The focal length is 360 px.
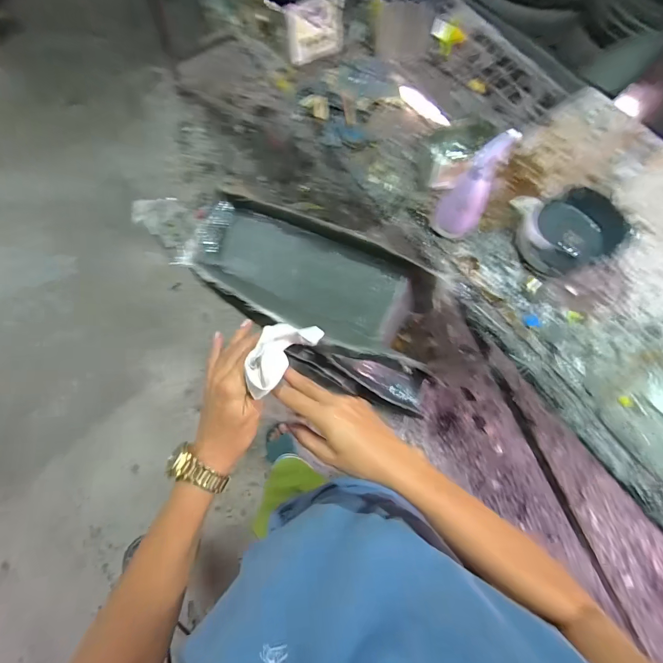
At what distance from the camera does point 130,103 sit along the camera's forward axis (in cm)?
189.8

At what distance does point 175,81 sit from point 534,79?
67.80 inches

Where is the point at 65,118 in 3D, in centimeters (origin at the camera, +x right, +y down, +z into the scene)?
(-138.9, -111.2, 187.8)

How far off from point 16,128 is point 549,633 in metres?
2.660

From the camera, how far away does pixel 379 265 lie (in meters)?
0.586

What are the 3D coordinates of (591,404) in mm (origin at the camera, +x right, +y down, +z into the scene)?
(487, 136, 672)

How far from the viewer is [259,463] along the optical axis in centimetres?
135.5

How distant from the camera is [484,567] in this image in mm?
333

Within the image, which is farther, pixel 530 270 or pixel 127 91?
pixel 127 91

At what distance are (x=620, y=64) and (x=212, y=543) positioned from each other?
219.8cm

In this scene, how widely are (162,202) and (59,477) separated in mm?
1135

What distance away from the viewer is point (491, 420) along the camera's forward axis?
1.358 meters

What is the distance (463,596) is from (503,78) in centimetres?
113.5

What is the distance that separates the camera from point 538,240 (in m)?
0.686

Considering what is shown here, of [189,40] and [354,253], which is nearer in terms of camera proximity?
[354,253]

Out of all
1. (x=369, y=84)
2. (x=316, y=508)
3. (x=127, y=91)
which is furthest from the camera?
(x=127, y=91)

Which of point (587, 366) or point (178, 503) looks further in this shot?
point (587, 366)

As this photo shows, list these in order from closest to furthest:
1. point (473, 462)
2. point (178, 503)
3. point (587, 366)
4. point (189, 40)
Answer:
point (178, 503) < point (587, 366) < point (473, 462) < point (189, 40)

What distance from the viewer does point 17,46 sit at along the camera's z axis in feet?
6.014

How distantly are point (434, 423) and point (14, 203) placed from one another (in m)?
2.214

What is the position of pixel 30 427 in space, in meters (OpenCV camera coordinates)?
(-1.244, 0.398, 1.484)

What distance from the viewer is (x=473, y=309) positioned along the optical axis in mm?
742

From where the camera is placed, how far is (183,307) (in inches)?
60.61
